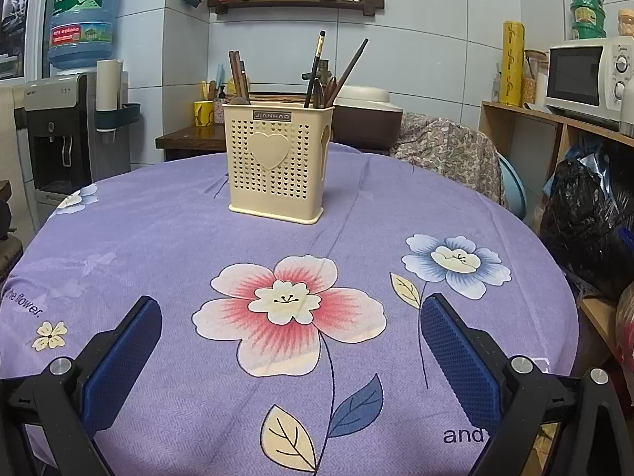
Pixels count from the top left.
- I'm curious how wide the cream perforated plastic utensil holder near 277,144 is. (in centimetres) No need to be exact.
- Around 14 centimeters.
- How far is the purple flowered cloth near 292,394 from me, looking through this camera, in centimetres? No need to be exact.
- Around 19 centimeters.
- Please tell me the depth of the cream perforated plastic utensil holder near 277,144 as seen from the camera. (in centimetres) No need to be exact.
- Around 41 centimeters.
